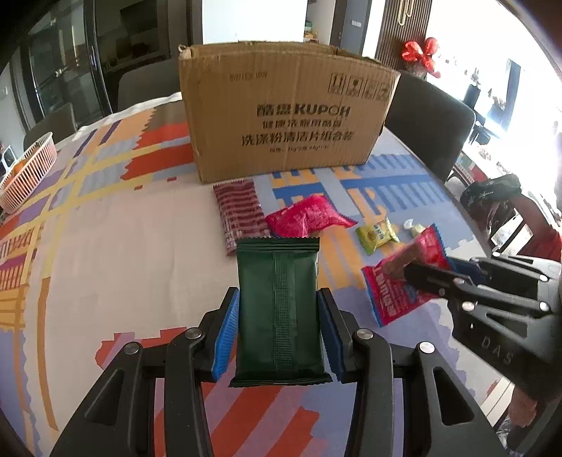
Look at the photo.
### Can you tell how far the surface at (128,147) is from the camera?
Approx. 30.2 cm.

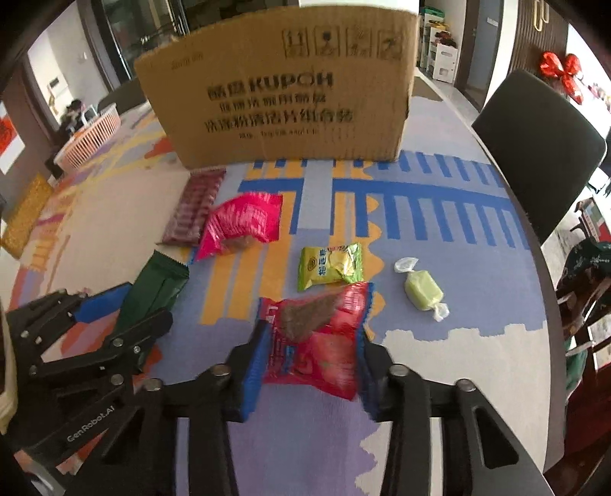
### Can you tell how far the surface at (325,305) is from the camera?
Approx. 10.7 cm.

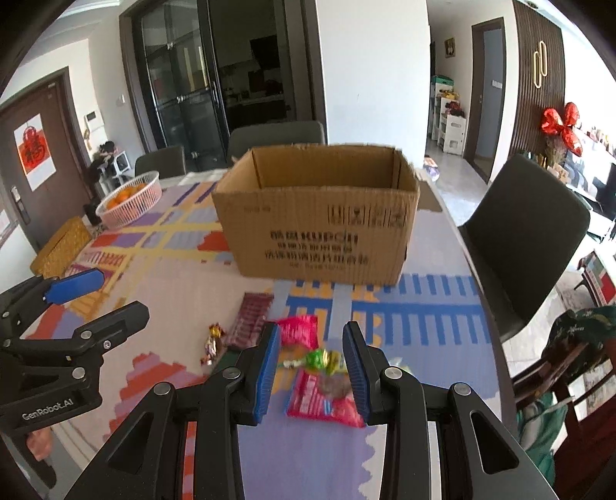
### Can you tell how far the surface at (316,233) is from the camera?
Approx. 26.9 cm.

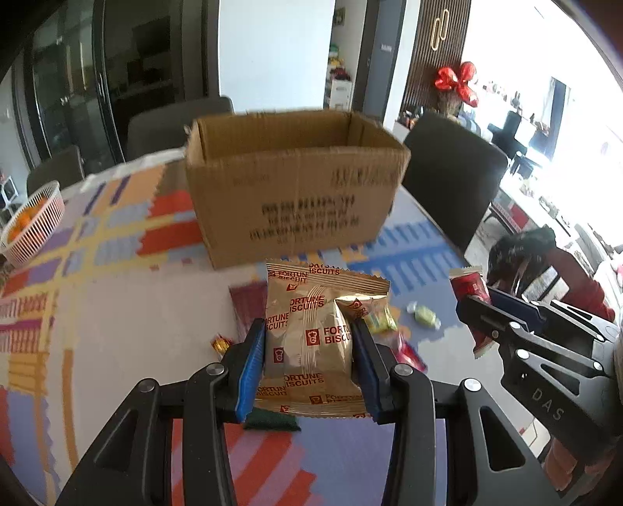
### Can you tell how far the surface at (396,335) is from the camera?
Approx. 24.2 cm.

